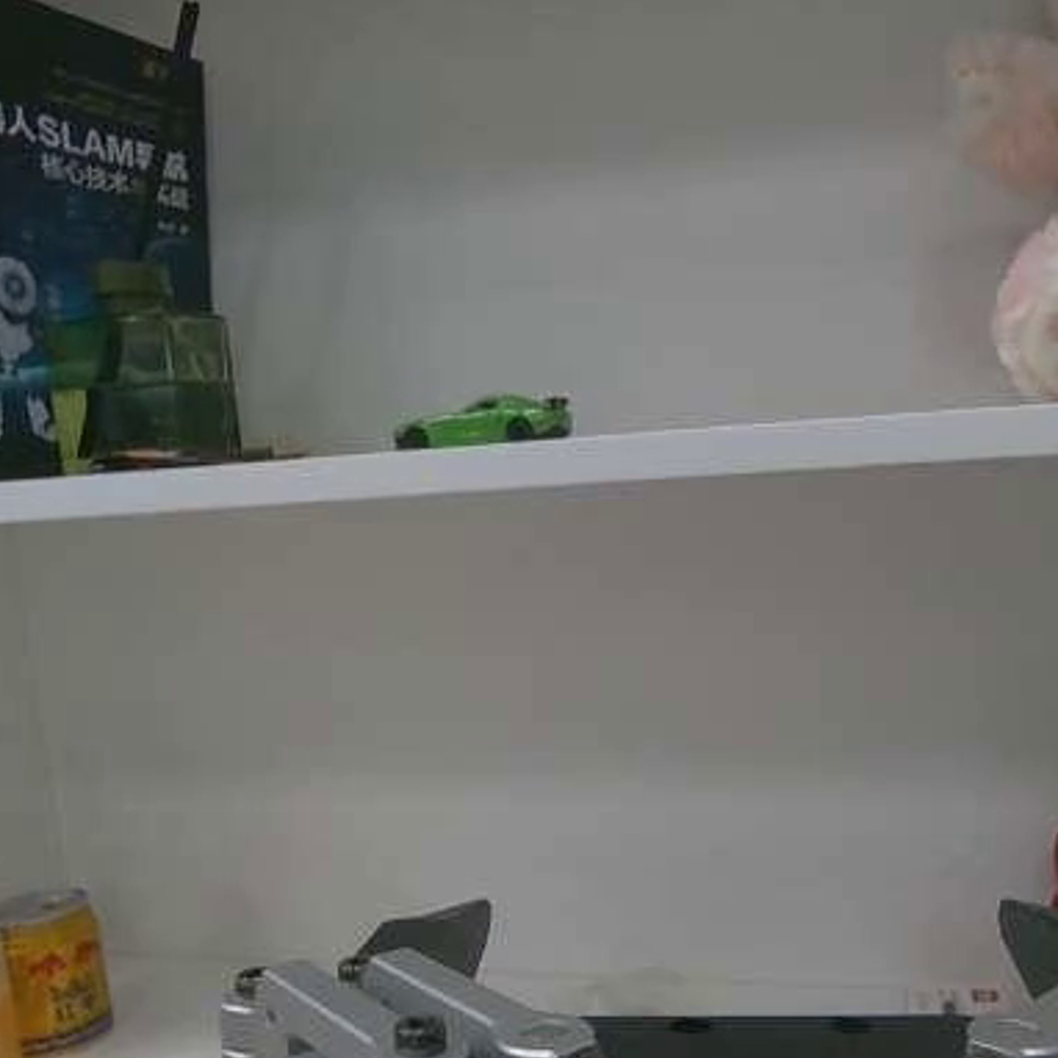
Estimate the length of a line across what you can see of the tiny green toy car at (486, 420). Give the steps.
Real span ≈ 7.7 cm
Edges: (404, 428), (569, 414)
Span in the image = √((569 - 404)² + (428 - 414)²) = 166 px
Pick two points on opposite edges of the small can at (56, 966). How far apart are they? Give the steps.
Real span ≈ 9.5 cm
Edges: (43, 894), (70, 1044)
Span in the image = √((70 - 43)² + (1044 - 894)²) = 152 px
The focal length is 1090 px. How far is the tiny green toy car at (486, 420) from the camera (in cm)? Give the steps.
Depth = focal length · real span / span in the image = 1090 · 7.7 / 166 = 50.6 cm
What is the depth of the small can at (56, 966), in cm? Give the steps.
Depth = focal length · real span / span in the image = 1090 · 9.5 / 152 = 68.1 cm
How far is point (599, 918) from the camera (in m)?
0.729
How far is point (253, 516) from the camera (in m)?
0.731
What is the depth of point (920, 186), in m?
0.602
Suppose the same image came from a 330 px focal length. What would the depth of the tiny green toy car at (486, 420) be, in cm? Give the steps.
Depth = focal length · real span / span in the image = 330 · 7.7 / 166 = 15.3 cm
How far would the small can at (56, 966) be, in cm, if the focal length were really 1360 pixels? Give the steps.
Depth = focal length · real span / span in the image = 1360 · 9.5 / 152 = 85.0 cm
